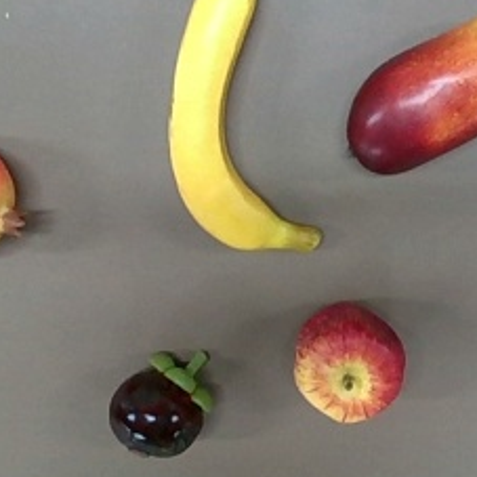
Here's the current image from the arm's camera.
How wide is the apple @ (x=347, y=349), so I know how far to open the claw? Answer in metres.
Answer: 0.073 m
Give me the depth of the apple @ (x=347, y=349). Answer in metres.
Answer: 0.508 m
